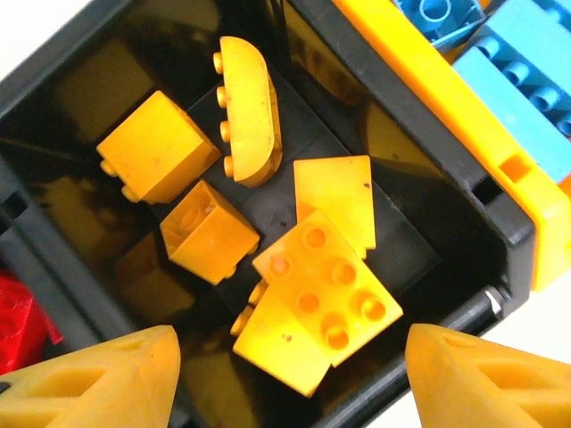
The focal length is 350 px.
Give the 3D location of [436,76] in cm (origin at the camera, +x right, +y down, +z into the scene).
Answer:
(4.3, -3.9, 9.9)

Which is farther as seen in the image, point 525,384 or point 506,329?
point 506,329

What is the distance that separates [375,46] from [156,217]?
13.2 cm

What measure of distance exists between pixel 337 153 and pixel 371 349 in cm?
9.3

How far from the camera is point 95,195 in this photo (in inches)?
5.73

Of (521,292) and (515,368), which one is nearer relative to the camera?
(515,368)

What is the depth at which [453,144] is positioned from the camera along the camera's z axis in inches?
3.92

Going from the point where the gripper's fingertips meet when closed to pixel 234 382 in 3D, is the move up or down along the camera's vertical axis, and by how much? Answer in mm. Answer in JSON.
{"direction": "down", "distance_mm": 30}

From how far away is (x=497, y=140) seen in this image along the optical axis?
3.82 inches

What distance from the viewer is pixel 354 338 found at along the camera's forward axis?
12.3 cm

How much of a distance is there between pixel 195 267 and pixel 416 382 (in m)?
0.102

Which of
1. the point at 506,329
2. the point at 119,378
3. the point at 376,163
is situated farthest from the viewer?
the point at 506,329

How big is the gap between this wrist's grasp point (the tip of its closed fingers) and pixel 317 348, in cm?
5.6

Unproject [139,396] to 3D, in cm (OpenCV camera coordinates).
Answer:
(-3.1, 3.8, 7.3)

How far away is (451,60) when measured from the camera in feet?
0.542

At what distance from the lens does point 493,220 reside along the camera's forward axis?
0.098 m

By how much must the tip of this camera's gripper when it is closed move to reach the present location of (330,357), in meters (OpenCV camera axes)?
(0.014, 0.015, 0.029)

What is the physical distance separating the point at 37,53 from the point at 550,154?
0.620 feet

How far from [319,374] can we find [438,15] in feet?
0.547

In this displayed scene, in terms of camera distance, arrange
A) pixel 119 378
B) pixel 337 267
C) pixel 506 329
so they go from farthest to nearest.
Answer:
pixel 506 329, pixel 337 267, pixel 119 378

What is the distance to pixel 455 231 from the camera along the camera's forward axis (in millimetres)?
127

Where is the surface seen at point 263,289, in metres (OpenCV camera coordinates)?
(-0.010, 0.033, 0.151)

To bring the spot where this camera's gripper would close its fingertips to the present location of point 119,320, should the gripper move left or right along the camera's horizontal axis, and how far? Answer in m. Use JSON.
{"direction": "left", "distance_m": 0.052}

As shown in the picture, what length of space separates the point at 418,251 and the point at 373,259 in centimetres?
2.3

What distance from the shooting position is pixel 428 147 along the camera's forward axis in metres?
0.100

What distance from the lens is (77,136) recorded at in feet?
0.469
